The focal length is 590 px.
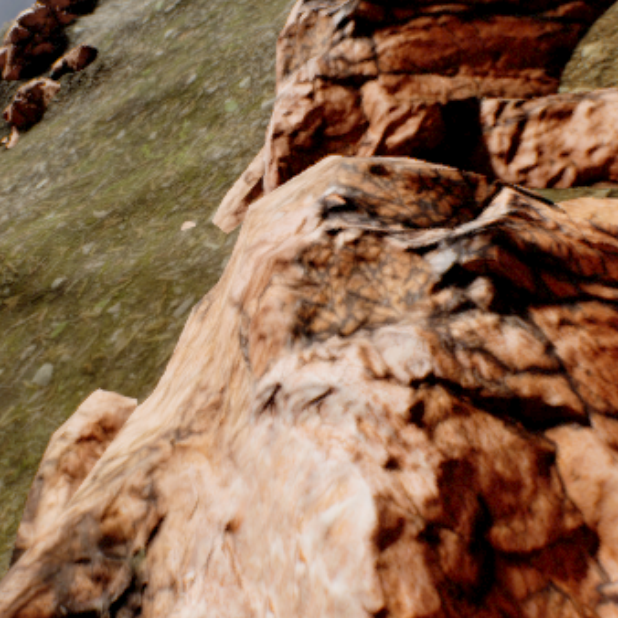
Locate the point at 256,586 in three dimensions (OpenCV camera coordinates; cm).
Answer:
(-123, 575, 1304)

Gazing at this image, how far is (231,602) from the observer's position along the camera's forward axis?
1320cm

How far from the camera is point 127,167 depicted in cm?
3886

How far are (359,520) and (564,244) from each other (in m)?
8.95

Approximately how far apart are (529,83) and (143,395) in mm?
19327

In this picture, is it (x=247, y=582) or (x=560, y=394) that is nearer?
(x=560, y=394)

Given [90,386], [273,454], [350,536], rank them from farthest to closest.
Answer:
1. [90,386]
2. [273,454]
3. [350,536]

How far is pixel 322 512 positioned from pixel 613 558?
15.0 ft

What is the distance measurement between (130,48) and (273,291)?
168ft

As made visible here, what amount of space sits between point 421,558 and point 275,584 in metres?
3.81

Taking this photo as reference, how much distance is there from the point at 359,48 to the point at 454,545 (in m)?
19.9

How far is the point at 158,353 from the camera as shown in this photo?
80.4ft

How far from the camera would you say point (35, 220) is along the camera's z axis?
38049mm

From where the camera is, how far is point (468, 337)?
12.6 meters

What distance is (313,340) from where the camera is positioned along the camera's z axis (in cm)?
1408

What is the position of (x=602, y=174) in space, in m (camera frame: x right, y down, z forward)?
(8.93, -4.36, 20.02)

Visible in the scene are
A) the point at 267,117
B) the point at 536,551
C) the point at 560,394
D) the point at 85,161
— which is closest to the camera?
the point at 536,551

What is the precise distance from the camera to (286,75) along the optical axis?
27.1 metres

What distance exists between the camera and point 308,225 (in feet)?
52.3

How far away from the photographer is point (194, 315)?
24081 millimetres

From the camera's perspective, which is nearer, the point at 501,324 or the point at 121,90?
the point at 501,324

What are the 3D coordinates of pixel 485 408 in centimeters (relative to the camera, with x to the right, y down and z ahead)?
(313, 177, 1201)

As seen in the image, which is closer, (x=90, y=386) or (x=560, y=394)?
(x=560, y=394)
